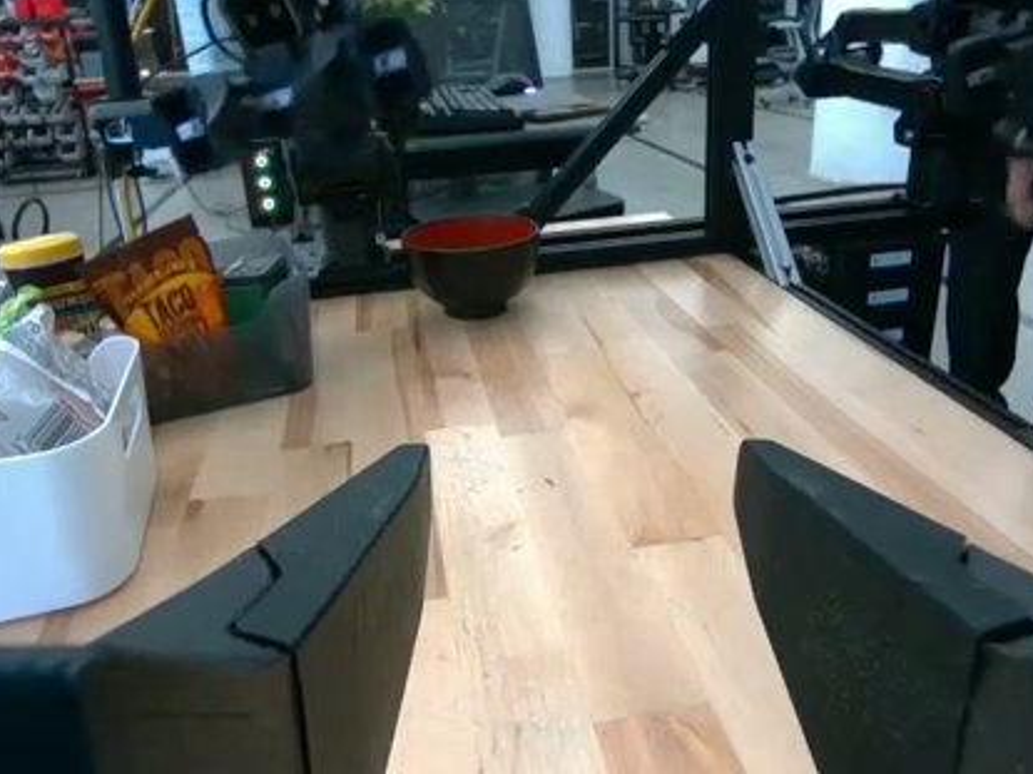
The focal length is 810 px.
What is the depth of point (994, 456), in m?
0.43
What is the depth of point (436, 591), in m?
0.36
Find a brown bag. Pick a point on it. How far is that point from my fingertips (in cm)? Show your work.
Where the fingertips would meet: pixel (589, 474), depth: about 11.0 cm
Brown bag: pixel (160, 275), depth: about 50.5 cm
Ahead = object depth - fingertip depth = 50.5 - 11.0 = 39.5 cm
Right of the fingertips: about -23.3 cm
Down from the fingertips: about -5.6 cm
Distance = sqrt(ahead^2 + right^2 + down^2) = sqrt(39.5^2 + (-23.3)^2 + (-5.6)^2) = 46.2 cm
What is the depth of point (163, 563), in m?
0.39
